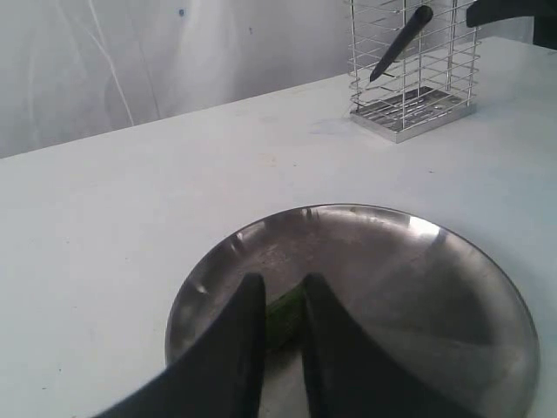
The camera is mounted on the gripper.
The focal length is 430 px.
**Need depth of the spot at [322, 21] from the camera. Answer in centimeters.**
Looks like 78.8 centimeters.

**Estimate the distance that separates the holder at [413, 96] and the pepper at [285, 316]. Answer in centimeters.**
roughly 48.2 centimeters

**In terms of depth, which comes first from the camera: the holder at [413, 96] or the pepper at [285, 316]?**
It looks like the pepper is nearer.

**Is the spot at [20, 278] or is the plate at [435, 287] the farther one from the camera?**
The spot at [20, 278] is more distant.

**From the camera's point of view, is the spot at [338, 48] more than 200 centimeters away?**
No.

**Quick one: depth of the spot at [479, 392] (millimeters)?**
Estimated at 257 millimeters.

